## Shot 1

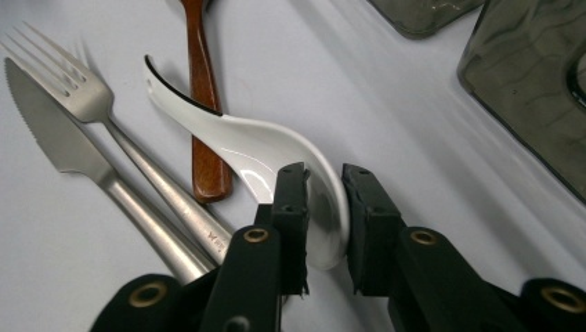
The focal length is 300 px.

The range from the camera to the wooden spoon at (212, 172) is 12.3 centimeters.
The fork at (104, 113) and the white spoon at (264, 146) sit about 10.4 centimeters from each other.
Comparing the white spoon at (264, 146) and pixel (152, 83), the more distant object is pixel (152, 83).
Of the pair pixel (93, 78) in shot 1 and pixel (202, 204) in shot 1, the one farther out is pixel (93, 78) in shot 1.
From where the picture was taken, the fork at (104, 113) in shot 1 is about 15.4 centimeters away.
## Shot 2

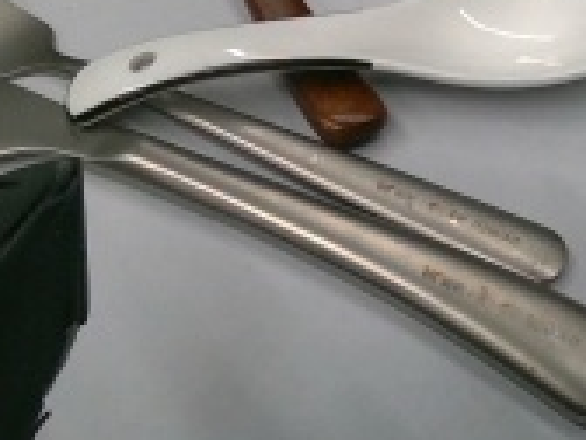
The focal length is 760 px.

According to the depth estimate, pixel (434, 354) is 13.4 centimeters from the camera.
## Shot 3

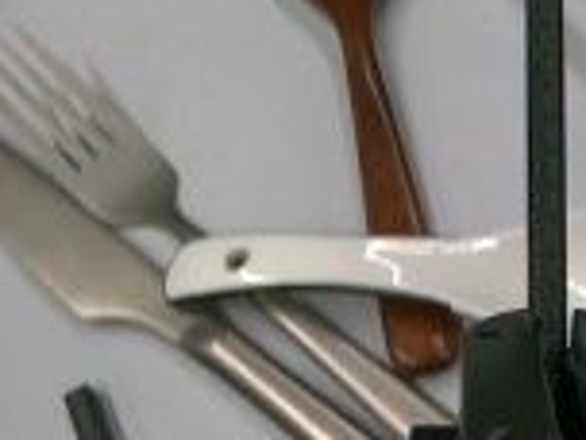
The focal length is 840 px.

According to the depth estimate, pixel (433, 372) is 18.0 centimeters from the camera.
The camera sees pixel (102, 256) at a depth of 21.6 centimeters.
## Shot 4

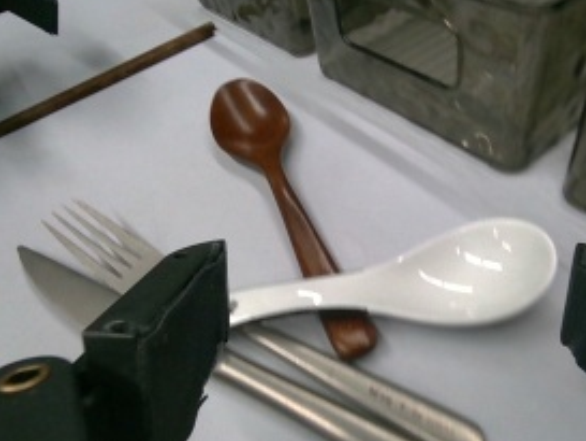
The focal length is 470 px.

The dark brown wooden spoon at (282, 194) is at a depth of 21.2 centimeters.
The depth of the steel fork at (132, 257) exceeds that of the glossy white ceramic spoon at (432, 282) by 5.6 centimeters.
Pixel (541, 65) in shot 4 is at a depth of 16.8 centimeters.
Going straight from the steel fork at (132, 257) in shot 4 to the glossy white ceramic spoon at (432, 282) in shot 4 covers 13.4 centimeters.
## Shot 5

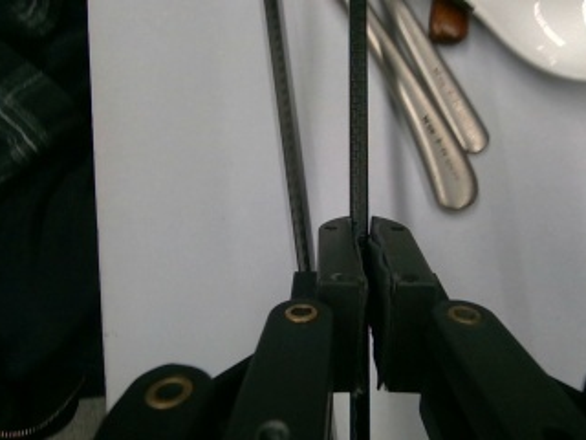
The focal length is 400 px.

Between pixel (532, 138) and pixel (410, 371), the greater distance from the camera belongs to pixel (532, 138).
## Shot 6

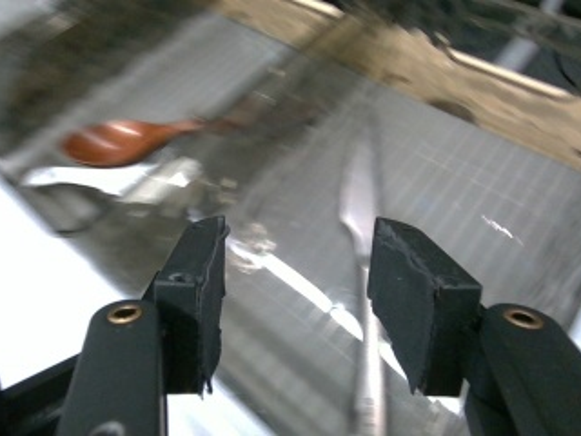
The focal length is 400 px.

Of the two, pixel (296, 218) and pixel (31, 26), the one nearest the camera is pixel (296, 218).
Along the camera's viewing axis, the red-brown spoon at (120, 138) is 26.8 centimeters out.
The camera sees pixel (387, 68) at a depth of 30.6 centimeters.
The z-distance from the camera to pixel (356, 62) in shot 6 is 28.0 centimeters.
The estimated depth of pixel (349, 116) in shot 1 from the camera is 12.6 centimeters.
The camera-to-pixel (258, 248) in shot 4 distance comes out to 20.7 centimeters.
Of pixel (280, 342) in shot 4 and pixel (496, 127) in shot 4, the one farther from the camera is pixel (496, 127) in shot 4.
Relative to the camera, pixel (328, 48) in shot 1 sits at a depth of 14.2 centimeters.
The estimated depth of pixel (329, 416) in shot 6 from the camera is 19.3 centimeters.
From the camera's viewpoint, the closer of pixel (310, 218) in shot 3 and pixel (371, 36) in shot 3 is pixel (310, 218) in shot 3.
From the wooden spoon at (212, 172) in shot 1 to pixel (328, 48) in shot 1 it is 7.9 centimeters.
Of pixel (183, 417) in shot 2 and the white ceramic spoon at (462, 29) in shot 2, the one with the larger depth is the white ceramic spoon at (462, 29) in shot 2.
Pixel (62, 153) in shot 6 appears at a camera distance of 26.6 centimeters.
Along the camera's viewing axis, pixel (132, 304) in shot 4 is 7.3 centimeters out.
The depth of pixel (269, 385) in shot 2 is 13.4 centimeters.
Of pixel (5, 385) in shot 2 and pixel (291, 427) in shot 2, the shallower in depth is pixel (5, 385) in shot 2.
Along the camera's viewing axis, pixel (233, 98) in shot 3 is 24.4 centimeters out.
